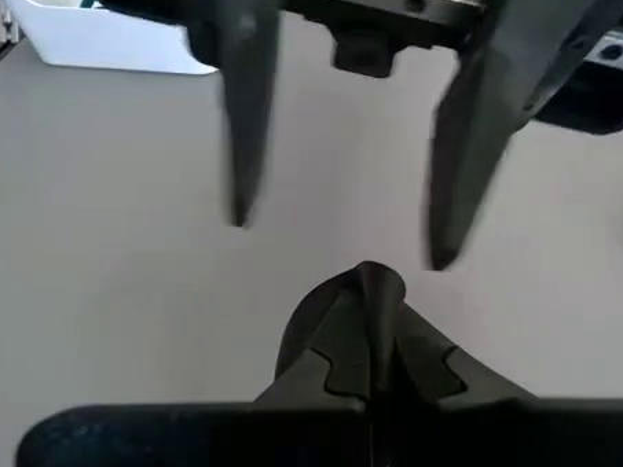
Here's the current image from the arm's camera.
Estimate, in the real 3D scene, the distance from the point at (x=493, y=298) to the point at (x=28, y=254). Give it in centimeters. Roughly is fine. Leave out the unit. 27
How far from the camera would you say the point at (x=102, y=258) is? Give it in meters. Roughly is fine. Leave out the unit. 0.27
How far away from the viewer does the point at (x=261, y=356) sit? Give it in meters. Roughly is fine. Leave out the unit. 0.23
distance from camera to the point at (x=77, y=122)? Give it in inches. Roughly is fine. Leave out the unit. 14
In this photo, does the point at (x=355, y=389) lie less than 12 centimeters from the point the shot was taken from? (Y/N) Y
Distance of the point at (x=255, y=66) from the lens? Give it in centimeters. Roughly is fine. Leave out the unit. 10
